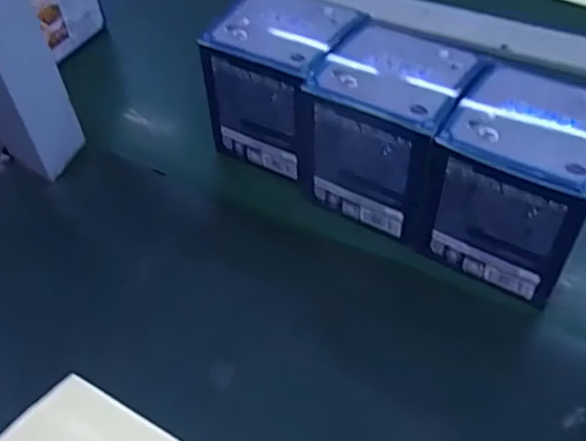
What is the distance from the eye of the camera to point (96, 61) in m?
0.57

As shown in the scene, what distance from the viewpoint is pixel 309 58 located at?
37.0 centimetres

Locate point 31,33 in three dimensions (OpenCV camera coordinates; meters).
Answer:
(-0.161, -0.115, 0.384)

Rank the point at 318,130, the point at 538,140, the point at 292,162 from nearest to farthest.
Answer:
the point at 538,140, the point at 318,130, the point at 292,162

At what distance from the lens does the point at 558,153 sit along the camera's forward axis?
30.8cm

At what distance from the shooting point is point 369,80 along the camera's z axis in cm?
35.3

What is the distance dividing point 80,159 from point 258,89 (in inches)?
5.71

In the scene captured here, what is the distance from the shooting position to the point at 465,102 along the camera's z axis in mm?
333

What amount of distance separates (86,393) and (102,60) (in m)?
0.35

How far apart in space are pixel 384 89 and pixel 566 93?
9.5cm

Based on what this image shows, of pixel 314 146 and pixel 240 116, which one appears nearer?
pixel 314 146

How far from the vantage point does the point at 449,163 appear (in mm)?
328

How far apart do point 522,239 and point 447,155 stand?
5.8cm

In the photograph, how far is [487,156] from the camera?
1.034ft

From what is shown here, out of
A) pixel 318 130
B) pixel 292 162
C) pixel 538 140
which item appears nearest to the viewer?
pixel 538 140

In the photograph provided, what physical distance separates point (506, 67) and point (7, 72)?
0.29m

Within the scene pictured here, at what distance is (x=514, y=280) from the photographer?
35.4cm

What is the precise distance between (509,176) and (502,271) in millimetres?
67

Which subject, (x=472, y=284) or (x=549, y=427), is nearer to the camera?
(x=549, y=427)

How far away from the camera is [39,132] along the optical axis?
0.41 m

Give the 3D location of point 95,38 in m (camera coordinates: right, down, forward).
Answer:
(-0.178, -0.164, 0.562)

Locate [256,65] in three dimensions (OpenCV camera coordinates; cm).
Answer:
(-2.2, -9.4, 38.0)

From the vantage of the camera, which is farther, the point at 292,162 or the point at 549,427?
the point at 292,162
